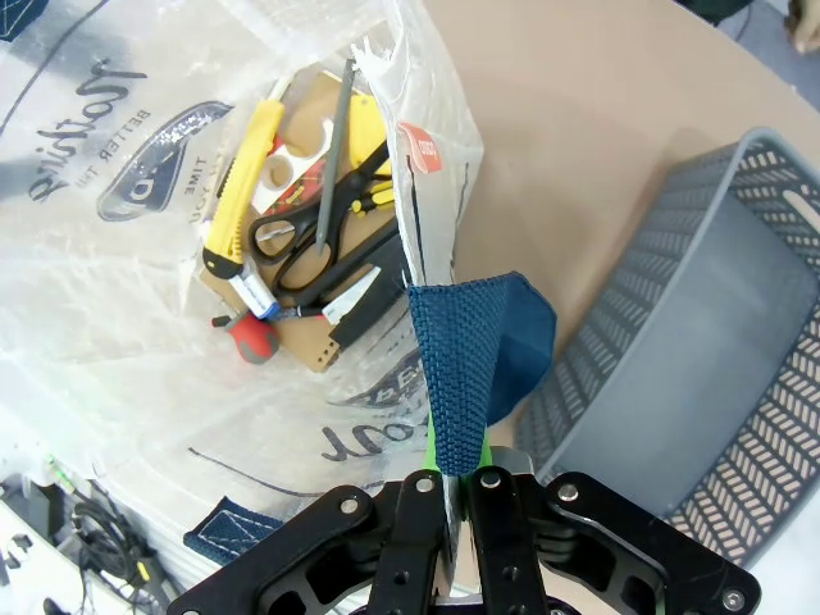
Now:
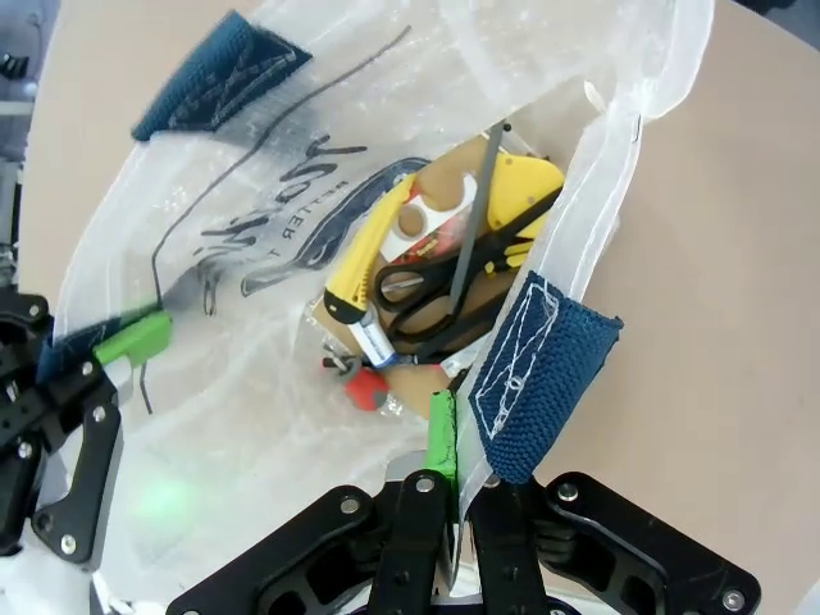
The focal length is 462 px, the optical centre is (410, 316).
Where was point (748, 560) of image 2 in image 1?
hidden
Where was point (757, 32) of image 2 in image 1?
[685, 28]
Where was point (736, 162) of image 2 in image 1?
[638, 149]
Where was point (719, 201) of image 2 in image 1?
[615, 186]
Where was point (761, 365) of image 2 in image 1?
[649, 361]
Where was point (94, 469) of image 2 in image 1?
on the gripper
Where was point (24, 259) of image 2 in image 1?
out of view
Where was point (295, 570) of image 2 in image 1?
on the gripper
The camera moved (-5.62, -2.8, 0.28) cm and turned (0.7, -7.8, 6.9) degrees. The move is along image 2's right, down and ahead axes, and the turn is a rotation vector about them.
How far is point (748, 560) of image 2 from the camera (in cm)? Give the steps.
In image 1: hidden, so can't triangulate
Depth: about 36.2 cm
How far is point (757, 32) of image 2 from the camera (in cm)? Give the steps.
In image 1: (685, 28)
Lens distortion: too large to triangulate
Depth: about 25.5 cm
